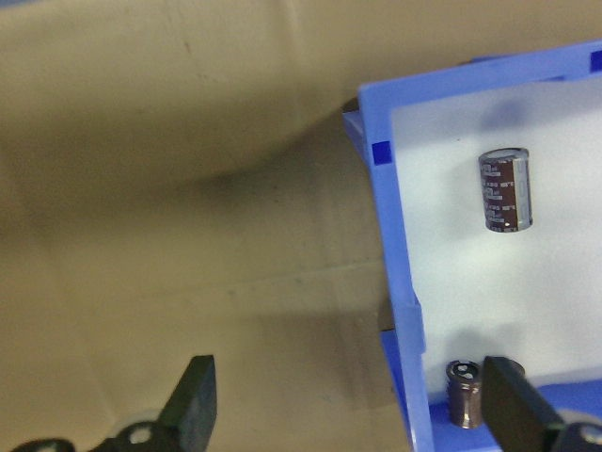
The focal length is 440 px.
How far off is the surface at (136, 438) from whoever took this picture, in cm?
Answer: 9.9 cm.
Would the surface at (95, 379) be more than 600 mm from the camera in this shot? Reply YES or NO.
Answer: NO.
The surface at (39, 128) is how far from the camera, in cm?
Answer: 31.3 cm.
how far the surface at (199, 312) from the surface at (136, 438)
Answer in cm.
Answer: 27.2 cm.
